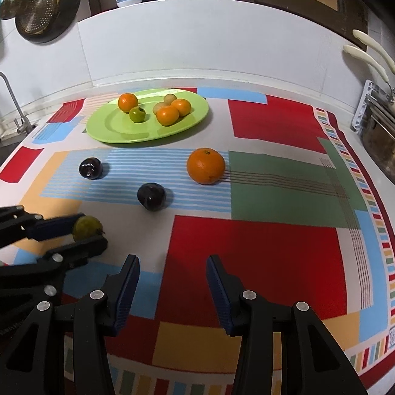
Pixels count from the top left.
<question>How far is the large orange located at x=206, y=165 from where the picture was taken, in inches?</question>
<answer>Roughly 7.1 in.</answer>
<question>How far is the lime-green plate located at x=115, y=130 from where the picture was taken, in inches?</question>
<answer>Roughly 11.1 in.</answer>
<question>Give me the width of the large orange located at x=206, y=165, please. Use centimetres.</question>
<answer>4.1 cm, roughly.</answer>
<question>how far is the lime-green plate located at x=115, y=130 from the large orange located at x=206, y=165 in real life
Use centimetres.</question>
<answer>My estimate is 18.5 cm.</answer>
